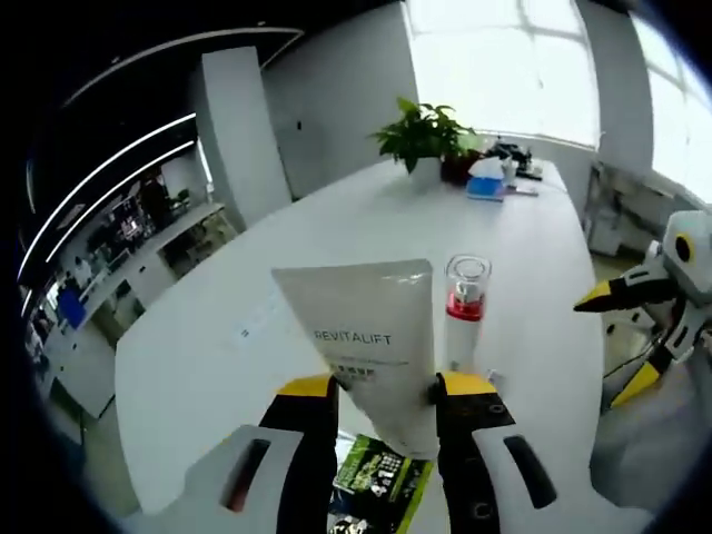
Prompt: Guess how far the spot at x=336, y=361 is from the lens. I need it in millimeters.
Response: 88 mm

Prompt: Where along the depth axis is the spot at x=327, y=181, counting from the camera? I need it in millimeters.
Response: 2922 mm

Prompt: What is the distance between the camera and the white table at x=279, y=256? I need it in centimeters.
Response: 63.1 cm

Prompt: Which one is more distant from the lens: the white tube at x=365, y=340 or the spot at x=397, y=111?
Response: the spot at x=397, y=111

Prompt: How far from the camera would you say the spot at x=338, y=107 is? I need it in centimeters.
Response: 215.1 cm

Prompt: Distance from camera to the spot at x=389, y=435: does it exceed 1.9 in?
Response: yes

